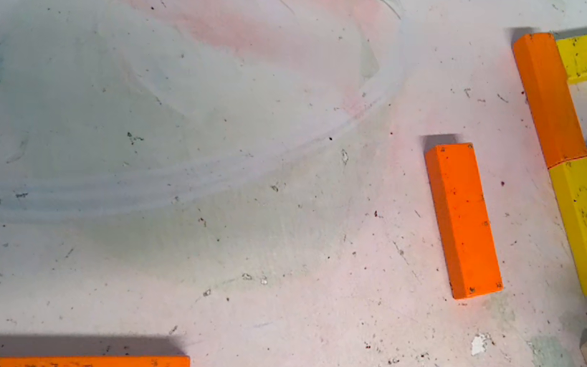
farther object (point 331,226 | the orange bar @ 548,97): orange bar @ 548,97
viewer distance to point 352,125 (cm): 29
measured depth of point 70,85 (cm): 25
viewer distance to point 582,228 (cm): 30
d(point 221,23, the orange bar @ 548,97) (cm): 22
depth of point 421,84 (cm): 31
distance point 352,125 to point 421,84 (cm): 6
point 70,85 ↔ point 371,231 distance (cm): 16
